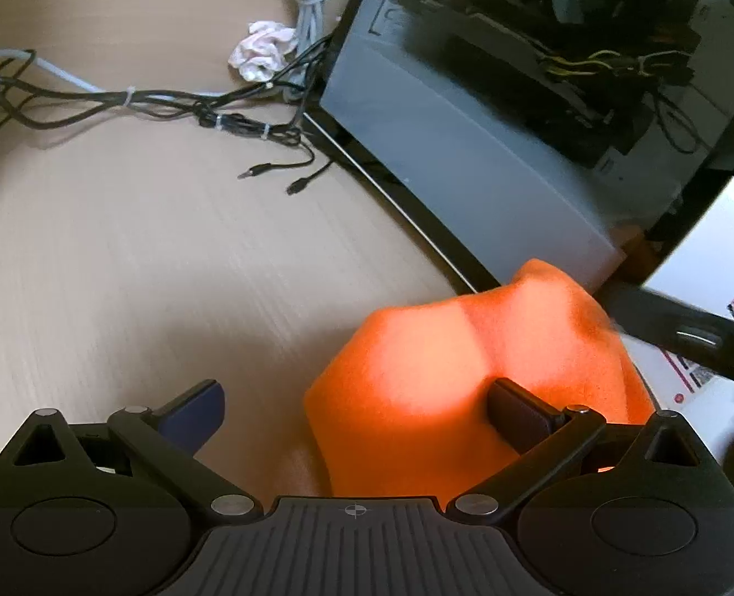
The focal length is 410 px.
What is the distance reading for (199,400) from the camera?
0.376 ft

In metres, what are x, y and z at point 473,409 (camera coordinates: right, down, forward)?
(0.037, 0.038, 0.139)

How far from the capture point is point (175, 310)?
0.219 m

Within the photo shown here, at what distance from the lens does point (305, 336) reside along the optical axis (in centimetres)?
24.8

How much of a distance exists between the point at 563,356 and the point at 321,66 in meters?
0.368

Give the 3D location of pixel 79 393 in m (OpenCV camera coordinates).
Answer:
(-0.136, 0.046, 0.163)

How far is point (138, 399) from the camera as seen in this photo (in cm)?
17.6

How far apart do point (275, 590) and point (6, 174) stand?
1.085ft

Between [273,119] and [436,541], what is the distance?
42.1 centimetres

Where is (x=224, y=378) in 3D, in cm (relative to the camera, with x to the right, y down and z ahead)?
(-7.3, 4.1, 20.6)

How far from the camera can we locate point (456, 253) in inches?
12.73

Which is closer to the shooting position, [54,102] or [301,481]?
[301,481]

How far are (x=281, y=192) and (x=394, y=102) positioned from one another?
4.88 inches

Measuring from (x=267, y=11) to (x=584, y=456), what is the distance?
1.497 ft

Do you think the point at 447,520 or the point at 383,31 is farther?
the point at 383,31

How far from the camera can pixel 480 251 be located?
0.306 metres

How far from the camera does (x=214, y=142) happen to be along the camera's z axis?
342mm

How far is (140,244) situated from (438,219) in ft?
0.729

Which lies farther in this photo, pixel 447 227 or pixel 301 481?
pixel 447 227

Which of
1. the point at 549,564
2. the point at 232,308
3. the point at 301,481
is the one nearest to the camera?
the point at 549,564

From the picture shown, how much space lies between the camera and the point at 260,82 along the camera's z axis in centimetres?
38.6

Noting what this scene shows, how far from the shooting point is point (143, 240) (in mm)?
240

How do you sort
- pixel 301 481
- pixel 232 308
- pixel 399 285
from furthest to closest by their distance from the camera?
1. pixel 399 285
2. pixel 232 308
3. pixel 301 481
